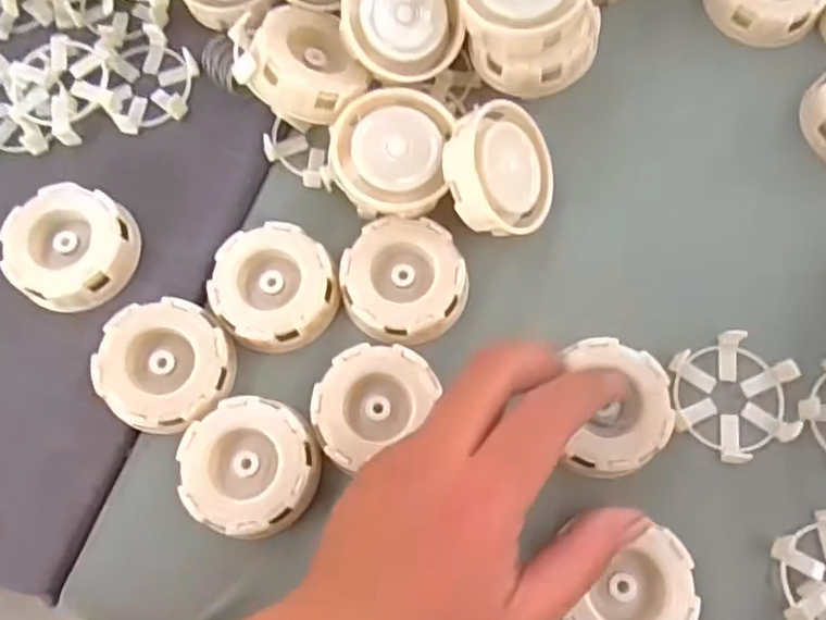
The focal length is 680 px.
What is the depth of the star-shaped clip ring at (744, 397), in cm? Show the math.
Edges: (670, 372), (801, 372)
Actual span: about 6.2 cm
Apparent span = 801 - 670 = 131 px
Depth = focal length * actual span / apparent span = 680 * 6.2 / 131 = 32.2 cm
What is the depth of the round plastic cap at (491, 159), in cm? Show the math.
Edges: (497, 99), (497, 236)
Actual span: about 6.7 cm
Apparent span = 236 - 99 = 137 px
Depth = focal length * actual span / apparent span = 680 * 6.7 / 137 = 33.3 cm
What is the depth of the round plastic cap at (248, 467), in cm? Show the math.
Edges: (175, 457), (321, 457)
Actual span: about 6.8 cm
Apparent span = 321 - 175 = 146 px
Depth = focal length * actual span / apparent span = 680 * 6.8 / 146 = 31.7 cm
